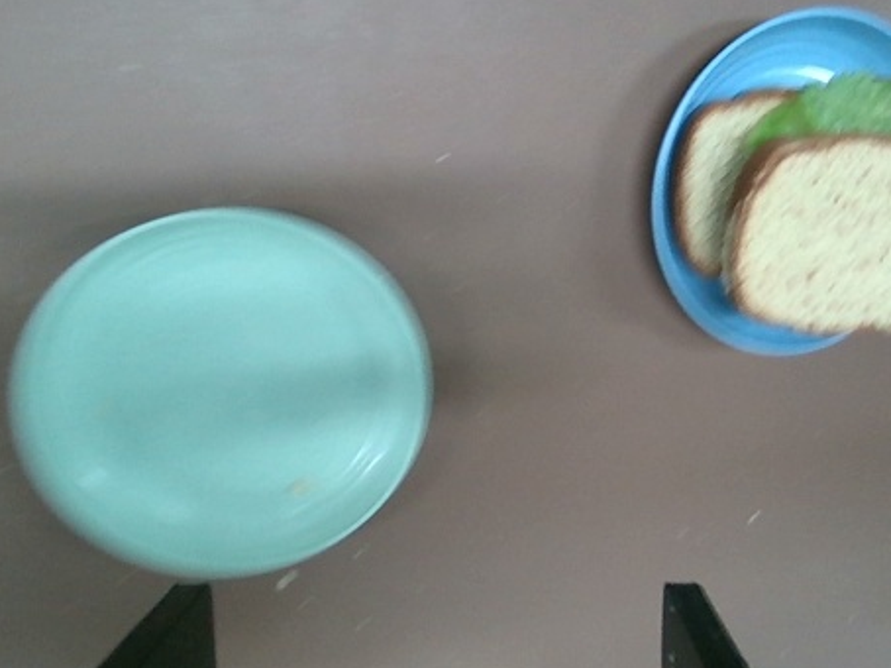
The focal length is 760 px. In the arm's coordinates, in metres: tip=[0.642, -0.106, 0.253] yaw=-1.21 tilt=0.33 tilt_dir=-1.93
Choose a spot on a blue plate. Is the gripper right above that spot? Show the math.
Blue plate: at (799, 48)
Going straight down, the gripper lands at: (346, 289)
Gap right in the picture ≈ 0.269 m
Gap up in the picture ≈ 0.119 m
Picture right, in the arm's axes = (cos(yaw), sin(yaw)) = (cos(-1.21), sin(-1.21)) = (0.353, -0.936)
Picture up, in the arm's axes = (-sin(yaw), cos(yaw)) = (0.936, 0.353)
Move = gap right × picture right + gap up × picture up = 0.269 × (0.353, -0.936) + 0.119 × (0.936, 0.353) = (0.206, -0.210) m
Target = tip + move = (0.642, -0.106) + (0.206, -0.210) = (0.848, -0.316) m
Length of the move = √(0.206² + (-0.210)²) = 0.294 m
Lined up (within 0.02 m)? 0.294 ≥ 0.02, so no
